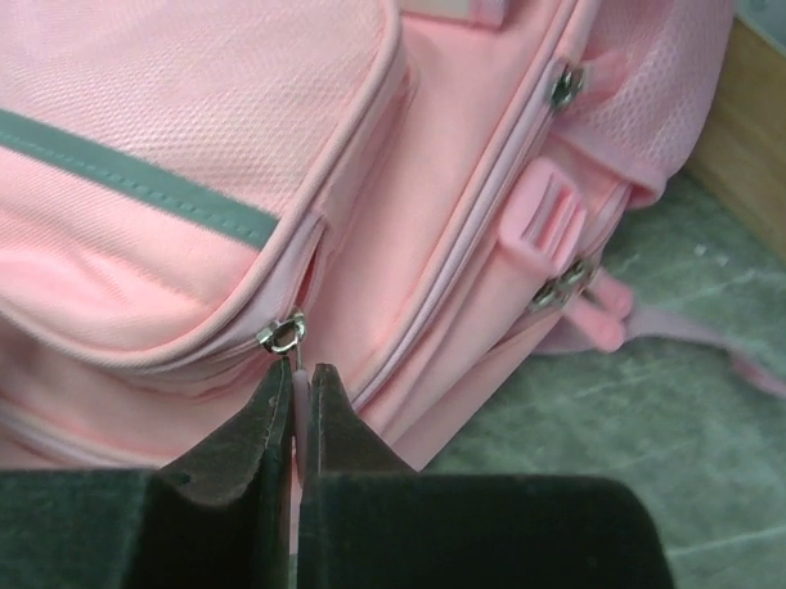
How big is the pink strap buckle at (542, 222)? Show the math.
Real span ≈ 3.4 cm
Edge pixels: (522, 264), (567, 174)
Apparent span = √((567 − 522)² + (264 − 174)²) = 101 px
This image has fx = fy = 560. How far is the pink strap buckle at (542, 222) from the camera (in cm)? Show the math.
Distance = focal length × real span ÷ apparent span = 560 × 3.4 ÷ 101 = 18.9 cm
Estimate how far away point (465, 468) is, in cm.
25.5
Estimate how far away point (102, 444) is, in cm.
17.6
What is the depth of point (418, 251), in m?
0.165
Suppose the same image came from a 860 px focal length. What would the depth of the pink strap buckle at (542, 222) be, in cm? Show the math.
Distance = focal length × real span ÷ apparent span = 860 × 3.4 ÷ 101 = 29.0 cm
